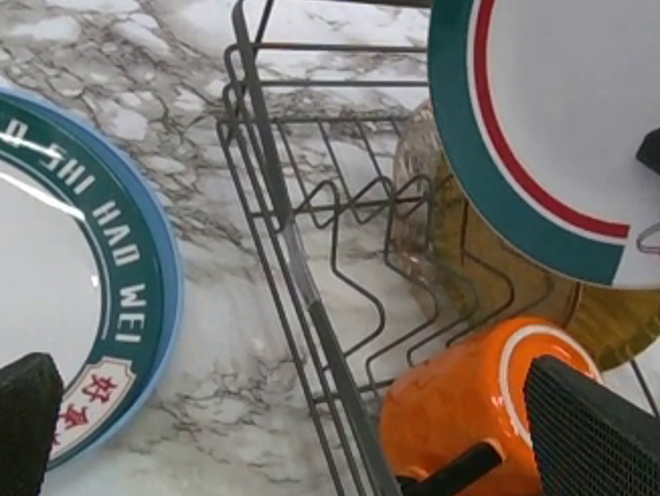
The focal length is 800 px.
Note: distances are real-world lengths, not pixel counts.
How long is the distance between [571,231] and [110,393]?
0.22 metres

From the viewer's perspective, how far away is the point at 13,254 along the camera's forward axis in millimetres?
378

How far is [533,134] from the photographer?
14.52 inches

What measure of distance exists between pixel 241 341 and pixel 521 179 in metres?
0.17

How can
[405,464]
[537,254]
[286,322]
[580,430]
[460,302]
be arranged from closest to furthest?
[580,430], [537,254], [405,464], [286,322], [460,302]

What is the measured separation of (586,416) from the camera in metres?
0.12

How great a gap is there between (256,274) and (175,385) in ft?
0.28

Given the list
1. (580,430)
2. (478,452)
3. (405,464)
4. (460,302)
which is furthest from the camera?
(460,302)

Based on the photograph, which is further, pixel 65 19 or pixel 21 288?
pixel 65 19

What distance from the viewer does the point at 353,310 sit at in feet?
1.55

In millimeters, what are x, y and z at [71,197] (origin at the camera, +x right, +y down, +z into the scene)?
(-131, -25, 401)

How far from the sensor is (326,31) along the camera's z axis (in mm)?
572

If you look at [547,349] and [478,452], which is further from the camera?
[547,349]

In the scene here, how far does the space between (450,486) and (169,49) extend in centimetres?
31.3

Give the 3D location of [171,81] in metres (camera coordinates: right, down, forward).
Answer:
(-0.097, -0.101, 0.486)

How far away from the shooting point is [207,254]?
0.44m

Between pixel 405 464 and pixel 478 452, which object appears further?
pixel 405 464

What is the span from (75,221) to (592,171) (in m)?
0.25

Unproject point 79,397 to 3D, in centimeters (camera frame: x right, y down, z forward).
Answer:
(-11.2, 6.7, 35.3)

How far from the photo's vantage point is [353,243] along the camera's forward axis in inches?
19.52

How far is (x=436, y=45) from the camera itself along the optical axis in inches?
15.22

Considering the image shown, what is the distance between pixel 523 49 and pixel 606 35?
38mm

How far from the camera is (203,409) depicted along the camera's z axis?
401mm
